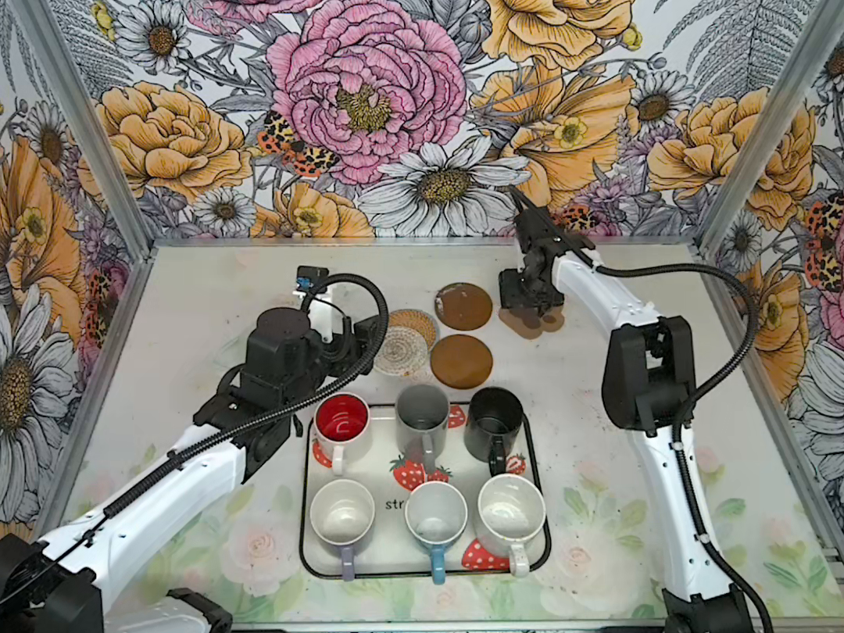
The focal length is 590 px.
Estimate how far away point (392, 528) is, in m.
0.846
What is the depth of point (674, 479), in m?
0.684
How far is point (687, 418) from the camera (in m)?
0.696
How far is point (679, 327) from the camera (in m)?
0.692
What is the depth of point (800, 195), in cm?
100.4
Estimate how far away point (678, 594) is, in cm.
67.7
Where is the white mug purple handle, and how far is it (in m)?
(342, 512), 0.866 m
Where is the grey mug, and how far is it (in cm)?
(421, 411), 86.2 cm
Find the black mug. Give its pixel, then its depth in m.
(494, 420), 0.948 m
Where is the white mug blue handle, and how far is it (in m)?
(436, 515), 0.861 m
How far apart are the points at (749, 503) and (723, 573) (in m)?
0.277
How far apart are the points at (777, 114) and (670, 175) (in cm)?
20.1
